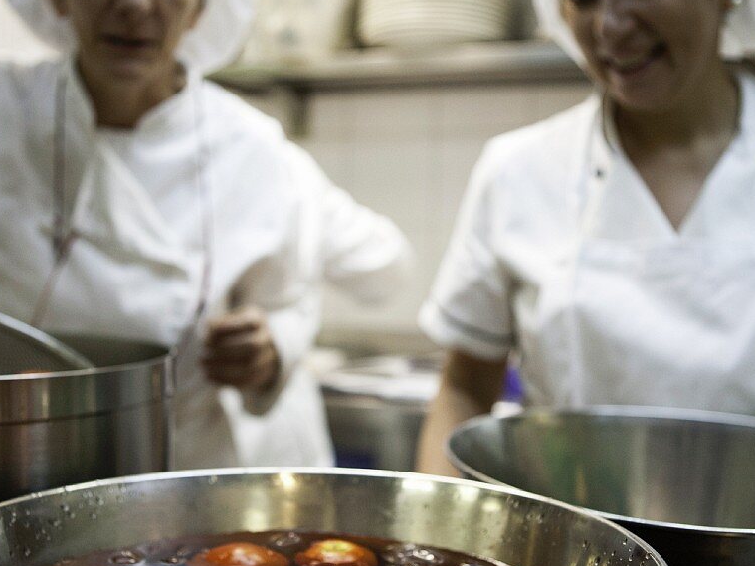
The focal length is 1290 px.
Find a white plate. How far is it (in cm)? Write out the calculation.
Pixel: (423, 39)
Edge pixels: (362, 40), (501, 38)
Span in the image = √((501 - 362)² + (40 - 38)²) = 139 px
True span ≈ 26.5 cm
Distance = focal length × true span / span in the image = 1290 × 26.5 / 139 = 245.9 cm
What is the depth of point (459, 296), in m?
1.428
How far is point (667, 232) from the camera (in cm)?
129.7
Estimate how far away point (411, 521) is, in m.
0.811
